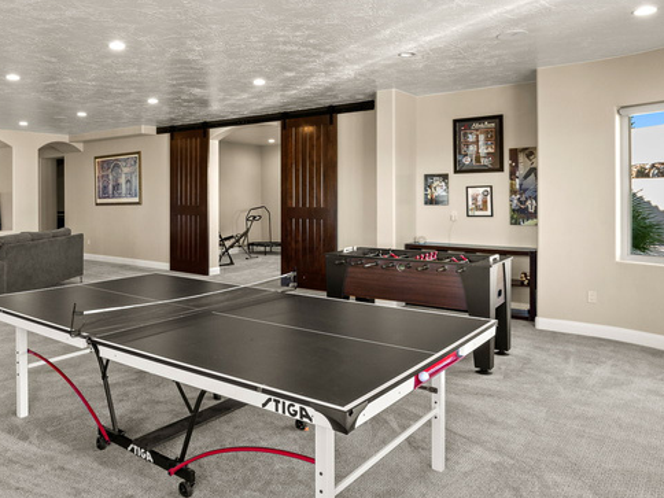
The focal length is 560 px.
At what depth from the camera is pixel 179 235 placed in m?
9.36

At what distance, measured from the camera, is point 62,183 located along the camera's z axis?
493 inches

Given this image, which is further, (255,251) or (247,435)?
(255,251)

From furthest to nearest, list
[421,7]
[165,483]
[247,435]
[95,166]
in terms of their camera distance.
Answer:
[95,166], [421,7], [247,435], [165,483]

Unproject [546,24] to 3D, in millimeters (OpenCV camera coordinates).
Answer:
(1494, -1634, 4163)

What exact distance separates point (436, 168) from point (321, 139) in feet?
5.75

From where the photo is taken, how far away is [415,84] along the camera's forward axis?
634 centimetres

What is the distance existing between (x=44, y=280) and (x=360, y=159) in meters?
4.59

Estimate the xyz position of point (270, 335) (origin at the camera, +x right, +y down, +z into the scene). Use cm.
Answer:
(-29, 37, 246)

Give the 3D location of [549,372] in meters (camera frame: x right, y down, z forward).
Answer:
(1.55, 0.89, 4.58)

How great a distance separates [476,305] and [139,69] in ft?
12.2

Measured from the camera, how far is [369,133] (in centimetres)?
758

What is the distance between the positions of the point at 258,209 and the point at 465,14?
9833 millimetres

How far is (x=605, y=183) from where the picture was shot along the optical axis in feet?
18.0

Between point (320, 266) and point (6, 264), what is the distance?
411 cm

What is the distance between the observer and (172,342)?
2.27 meters

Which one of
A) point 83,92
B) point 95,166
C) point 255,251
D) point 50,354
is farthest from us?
point 255,251

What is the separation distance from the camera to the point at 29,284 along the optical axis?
22.2ft

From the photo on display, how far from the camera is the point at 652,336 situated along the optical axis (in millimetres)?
5414

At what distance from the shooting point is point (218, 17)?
3.69m

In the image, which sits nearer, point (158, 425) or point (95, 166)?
point (158, 425)

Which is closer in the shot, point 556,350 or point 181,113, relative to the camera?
point 556,350

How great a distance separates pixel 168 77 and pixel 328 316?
381cm
